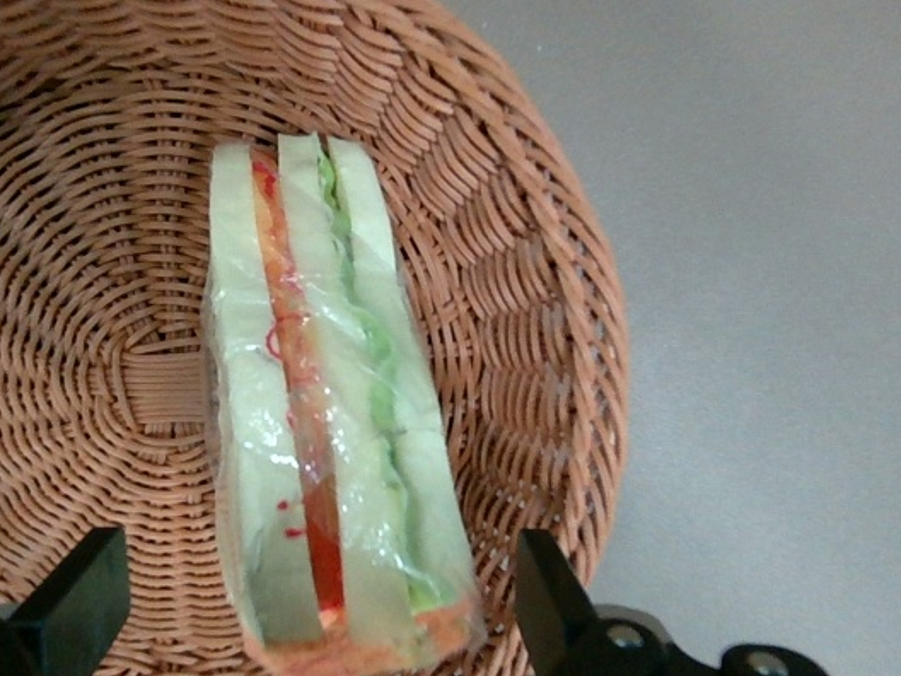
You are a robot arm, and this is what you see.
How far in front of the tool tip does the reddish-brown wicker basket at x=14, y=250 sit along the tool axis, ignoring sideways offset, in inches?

3.1

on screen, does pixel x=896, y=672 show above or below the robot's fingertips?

Below

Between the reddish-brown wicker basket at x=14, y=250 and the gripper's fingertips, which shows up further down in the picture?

The gripper's fingertips

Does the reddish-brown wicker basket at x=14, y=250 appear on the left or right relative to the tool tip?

left

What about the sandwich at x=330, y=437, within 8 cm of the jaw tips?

Yes

